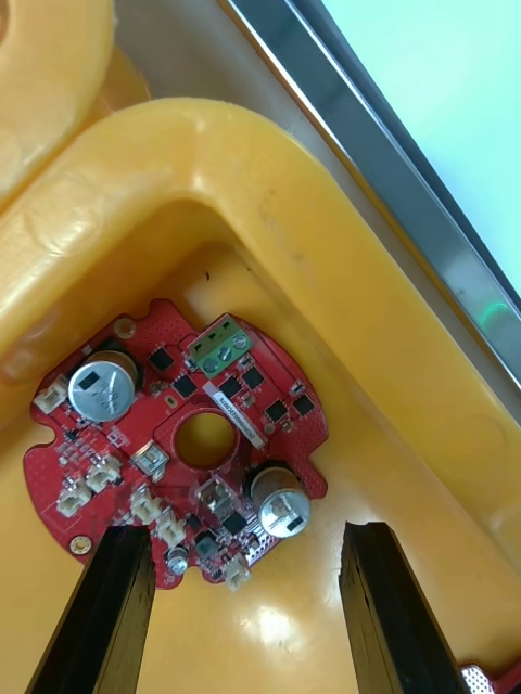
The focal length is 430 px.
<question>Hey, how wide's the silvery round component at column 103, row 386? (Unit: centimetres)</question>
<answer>1.6 cm</answer>
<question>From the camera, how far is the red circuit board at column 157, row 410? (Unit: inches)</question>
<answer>5.1 in</answer>
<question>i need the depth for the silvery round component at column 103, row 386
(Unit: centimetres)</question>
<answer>11.0 cm</answer>
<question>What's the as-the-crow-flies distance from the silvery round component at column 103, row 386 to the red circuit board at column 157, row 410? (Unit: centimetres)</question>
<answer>2.5 cm</answer>
